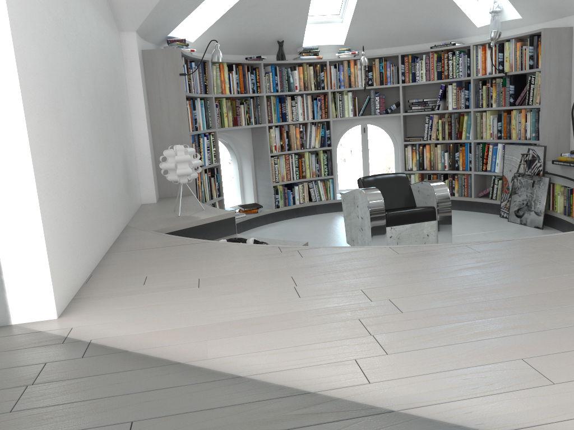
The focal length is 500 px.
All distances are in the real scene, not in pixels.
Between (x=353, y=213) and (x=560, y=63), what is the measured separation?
107 inches

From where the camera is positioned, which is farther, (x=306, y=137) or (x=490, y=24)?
(x=306, y=137)

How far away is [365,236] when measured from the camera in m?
4.59

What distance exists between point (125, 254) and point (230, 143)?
12.9ft

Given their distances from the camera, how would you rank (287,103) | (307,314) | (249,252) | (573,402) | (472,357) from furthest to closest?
(287,103) > (249,252) > (307,314) > (472,357) > (573,402)

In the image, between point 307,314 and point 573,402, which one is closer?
point 573,402

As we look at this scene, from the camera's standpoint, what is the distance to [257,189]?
6667 mm

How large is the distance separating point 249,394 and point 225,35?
5173 millimetres

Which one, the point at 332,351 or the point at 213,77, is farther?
the point at 213,77

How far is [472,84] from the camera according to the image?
19.6ft

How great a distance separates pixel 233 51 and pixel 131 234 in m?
3.65

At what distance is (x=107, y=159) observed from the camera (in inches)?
123

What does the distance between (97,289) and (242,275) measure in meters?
0.64

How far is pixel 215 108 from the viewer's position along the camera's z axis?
565 cm

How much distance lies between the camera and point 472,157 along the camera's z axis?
6.14 m

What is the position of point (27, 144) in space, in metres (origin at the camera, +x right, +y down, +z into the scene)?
(-0.93, -0.20, 1.77)

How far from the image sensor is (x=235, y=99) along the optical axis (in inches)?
235

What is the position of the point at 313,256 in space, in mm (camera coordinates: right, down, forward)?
(128, 278, 2440)

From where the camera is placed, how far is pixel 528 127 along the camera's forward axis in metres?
5.49

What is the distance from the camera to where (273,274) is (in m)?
2.21

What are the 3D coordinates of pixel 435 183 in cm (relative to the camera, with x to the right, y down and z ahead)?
(139, -16, 467)

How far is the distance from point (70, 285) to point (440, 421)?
160 centimetres

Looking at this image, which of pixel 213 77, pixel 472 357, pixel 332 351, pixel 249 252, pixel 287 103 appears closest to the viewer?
pixel 472 357
